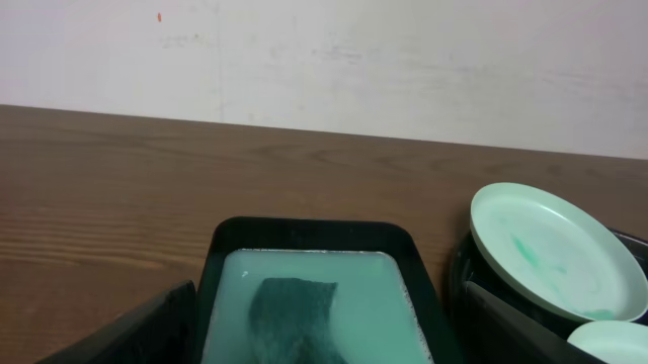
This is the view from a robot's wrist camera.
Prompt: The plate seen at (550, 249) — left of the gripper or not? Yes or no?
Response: no

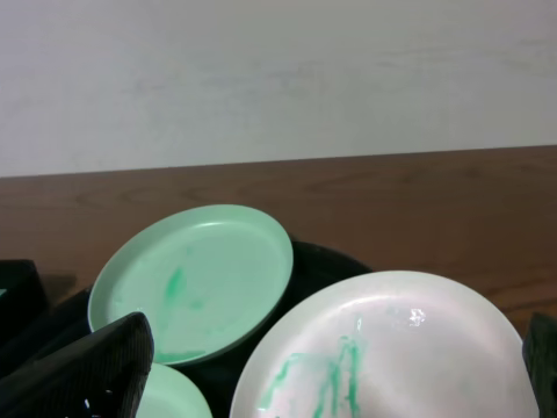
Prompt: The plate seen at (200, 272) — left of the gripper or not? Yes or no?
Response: yes

